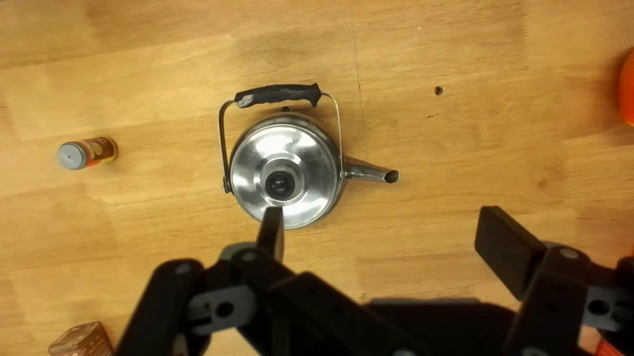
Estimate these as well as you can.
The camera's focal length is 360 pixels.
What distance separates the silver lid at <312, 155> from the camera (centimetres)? about 30.2 centimetres
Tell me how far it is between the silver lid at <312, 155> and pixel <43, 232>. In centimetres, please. about 35.7 centimetres
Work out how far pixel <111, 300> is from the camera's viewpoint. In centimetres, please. about 45.0 centimetres
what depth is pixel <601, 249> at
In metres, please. about 0.399 metres
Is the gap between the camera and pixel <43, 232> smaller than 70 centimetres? yep
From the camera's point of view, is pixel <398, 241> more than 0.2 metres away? yep
